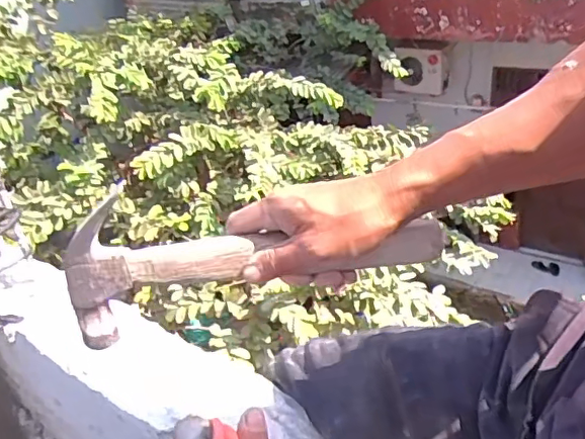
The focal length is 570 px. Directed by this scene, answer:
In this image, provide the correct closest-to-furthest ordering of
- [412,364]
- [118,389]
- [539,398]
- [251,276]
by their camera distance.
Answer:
[539,398]
[251,276]
[412,364]
[118,389]

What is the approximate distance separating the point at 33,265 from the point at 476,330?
2.090ft

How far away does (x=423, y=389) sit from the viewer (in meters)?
0.459

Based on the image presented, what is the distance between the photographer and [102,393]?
64.5cm

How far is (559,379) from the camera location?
375 mm

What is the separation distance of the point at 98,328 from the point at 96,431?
0.339 meters

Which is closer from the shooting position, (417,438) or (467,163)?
(467,163)

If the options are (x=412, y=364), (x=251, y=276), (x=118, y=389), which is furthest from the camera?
(x=118, y=389)

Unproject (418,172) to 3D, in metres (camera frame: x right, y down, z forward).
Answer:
(0.086, -0.032, 0.393)

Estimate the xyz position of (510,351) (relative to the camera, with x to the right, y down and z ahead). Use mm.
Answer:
(163, 99, 430)

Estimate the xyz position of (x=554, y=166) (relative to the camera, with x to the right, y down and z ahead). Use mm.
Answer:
(178, -36, 391)

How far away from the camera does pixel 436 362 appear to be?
0.476 meters

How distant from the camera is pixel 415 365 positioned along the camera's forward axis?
482 mm

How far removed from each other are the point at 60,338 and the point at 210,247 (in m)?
0.395

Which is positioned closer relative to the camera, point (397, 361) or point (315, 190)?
point (315, 190)

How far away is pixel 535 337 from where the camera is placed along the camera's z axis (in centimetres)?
42.4

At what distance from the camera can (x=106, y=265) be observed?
1.396ft

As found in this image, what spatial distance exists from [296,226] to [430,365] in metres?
0.175

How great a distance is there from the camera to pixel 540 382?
1.275 feet

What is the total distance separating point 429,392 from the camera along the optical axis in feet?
1.489

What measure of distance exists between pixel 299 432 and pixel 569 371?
29.1 cm

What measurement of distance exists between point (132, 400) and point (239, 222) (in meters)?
0.295
